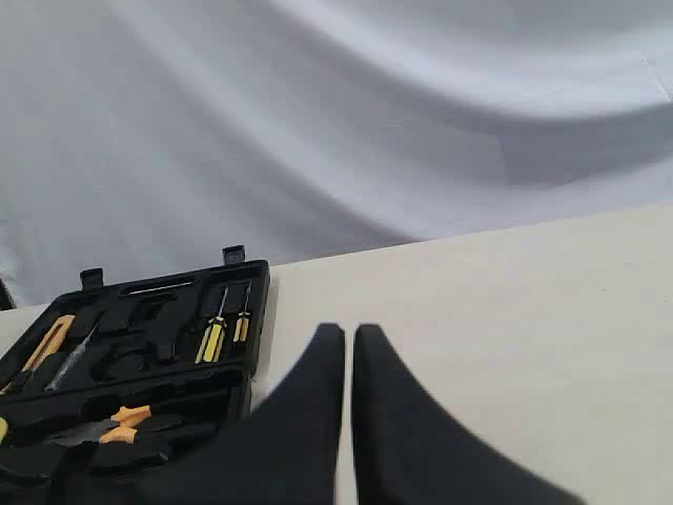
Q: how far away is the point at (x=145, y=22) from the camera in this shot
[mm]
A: 913 mm
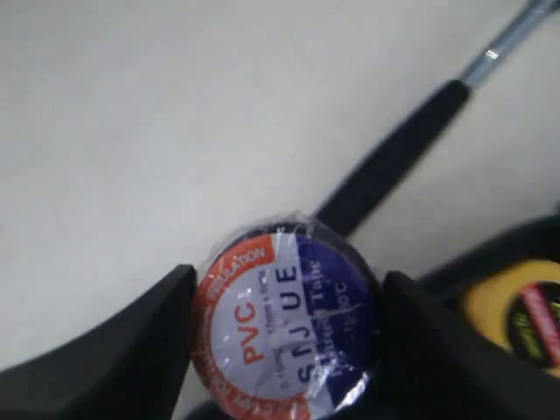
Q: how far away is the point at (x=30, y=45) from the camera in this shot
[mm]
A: 222 mm
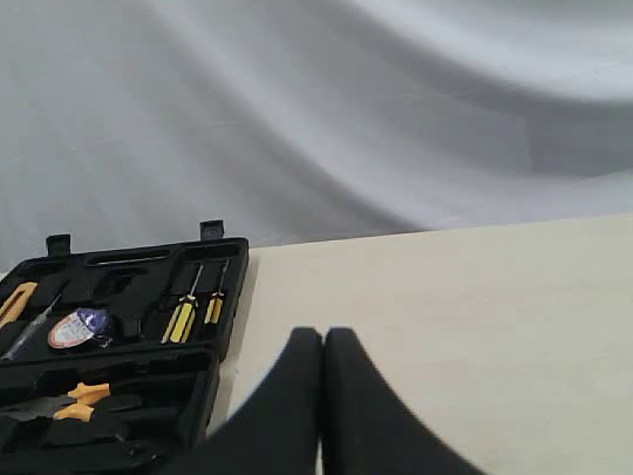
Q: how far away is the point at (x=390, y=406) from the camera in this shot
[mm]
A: 85 mm
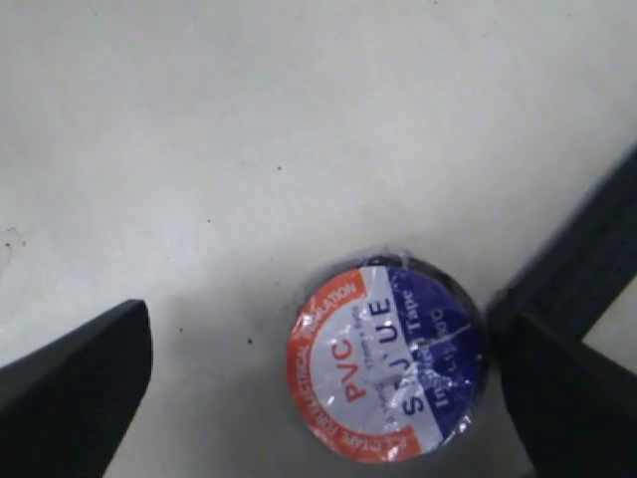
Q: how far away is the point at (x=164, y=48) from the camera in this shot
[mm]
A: 150 mm
